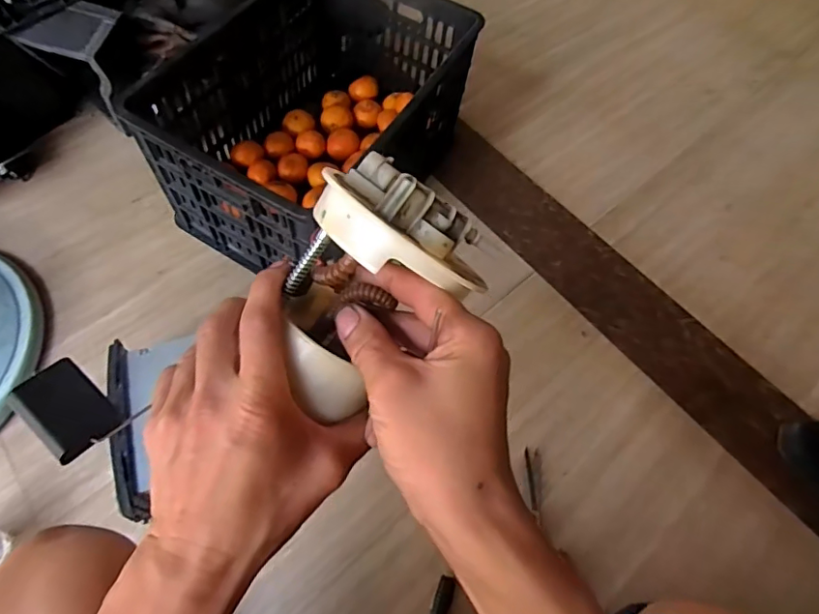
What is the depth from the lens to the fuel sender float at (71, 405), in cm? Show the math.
Edges: (34, 374), (95, 444)
Real size across the line of sight ≈ 5.3 cm
Size in the image = sqrt((95 - 34)^2 + (444 - 374)^2) = 93 px
Focal length ≈ 540 px
Distance from the camera = focal length * real size / size in the image = 540 * 5.3 / 93 = 30.8 cm
